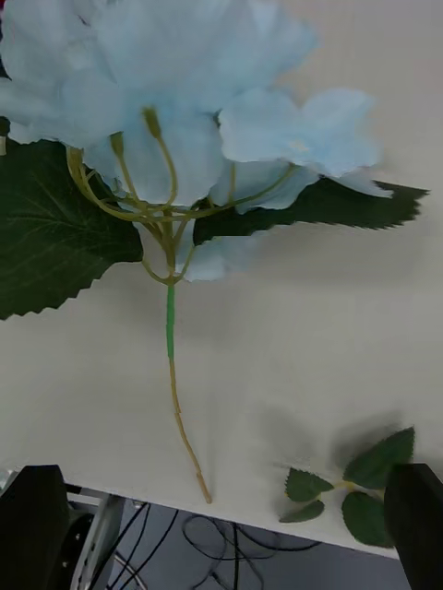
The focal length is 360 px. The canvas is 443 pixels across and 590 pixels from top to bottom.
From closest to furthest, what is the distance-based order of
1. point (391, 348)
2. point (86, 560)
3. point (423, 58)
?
point (423, 58) → point (391, 348) → point (86, 560)

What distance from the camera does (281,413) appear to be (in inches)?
9.61

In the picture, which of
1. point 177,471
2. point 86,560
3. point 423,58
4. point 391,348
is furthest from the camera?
point 86,560

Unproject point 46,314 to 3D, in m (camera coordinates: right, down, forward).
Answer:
(-0.122, 0.013, 0.259)

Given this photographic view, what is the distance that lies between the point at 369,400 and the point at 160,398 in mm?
142

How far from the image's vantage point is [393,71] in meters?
0.170

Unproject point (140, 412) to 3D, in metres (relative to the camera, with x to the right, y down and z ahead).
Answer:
(-0.057, 0.087, 0.270)

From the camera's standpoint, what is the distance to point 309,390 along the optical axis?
234 mm

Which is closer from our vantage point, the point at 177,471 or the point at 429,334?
the point at 429,334

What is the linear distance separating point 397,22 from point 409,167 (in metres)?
0.064

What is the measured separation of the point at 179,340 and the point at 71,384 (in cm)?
10.0

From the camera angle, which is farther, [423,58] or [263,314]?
[263,314]

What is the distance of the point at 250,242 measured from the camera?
209 mm

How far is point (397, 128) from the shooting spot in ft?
0.579

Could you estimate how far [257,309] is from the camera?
223 mm

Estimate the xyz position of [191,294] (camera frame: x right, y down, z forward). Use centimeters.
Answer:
(-1.6, -0.1, 22.9)

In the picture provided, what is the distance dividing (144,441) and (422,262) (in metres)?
0.228

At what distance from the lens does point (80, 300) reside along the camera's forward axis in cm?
24.8

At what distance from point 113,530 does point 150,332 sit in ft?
1.800

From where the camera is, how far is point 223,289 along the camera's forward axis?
0.224 m

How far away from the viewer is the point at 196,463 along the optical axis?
274mm

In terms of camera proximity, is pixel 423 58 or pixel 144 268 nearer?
pixel 423 58

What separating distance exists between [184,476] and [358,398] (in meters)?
0.148
